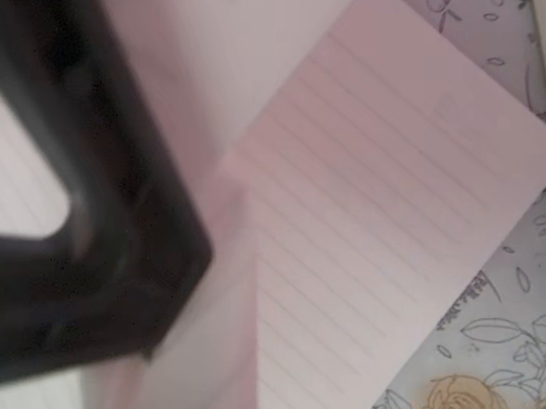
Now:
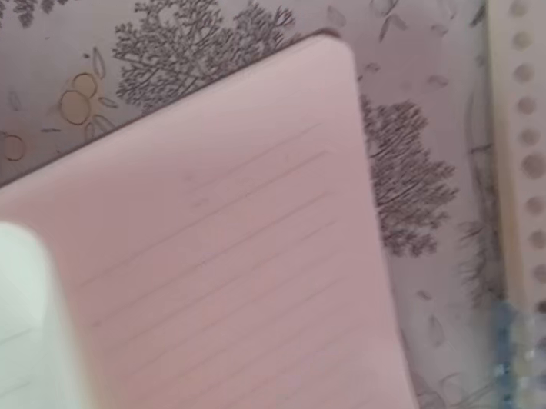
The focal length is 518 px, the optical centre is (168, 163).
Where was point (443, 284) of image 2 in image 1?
[524, 238]
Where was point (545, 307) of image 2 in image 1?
out of view
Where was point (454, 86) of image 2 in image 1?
[512, 63]
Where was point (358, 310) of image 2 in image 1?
[452, 269]
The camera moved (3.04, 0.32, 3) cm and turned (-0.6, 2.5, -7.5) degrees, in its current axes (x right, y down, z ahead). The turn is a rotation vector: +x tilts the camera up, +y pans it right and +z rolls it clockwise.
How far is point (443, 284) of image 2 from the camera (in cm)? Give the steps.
Match in image 1: (524, 238)
Lens distortion: small, but non-square pixels can throw off triangulation
Estimated depth: about 17.3 cm
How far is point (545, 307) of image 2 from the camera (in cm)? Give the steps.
Match in image 1: out of view, so can't triangulate
Estimated depth: about 17.2 cm
